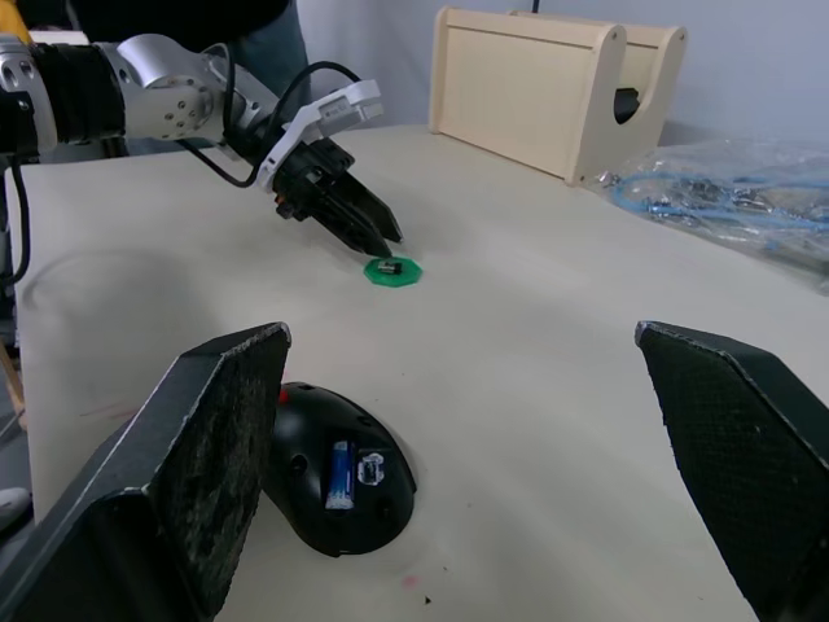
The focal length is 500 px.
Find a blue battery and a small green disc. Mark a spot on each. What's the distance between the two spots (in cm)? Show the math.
Blue battery: at (341, 489), depth ≈ 21.3 cm
Small green disc: at (395, 271), depth ≈ 41.0 cm
Difference in the image plane ≈ 10.7 cm
Depth difference = 41.0 − 21.3 = 19.7 cm
Distance = √(difference in the image plane² + depth difference²) = √(10.7² + 19.7²) = 22.4 cm
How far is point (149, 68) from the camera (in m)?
0.335
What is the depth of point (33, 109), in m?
0.295
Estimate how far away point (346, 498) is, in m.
0.211
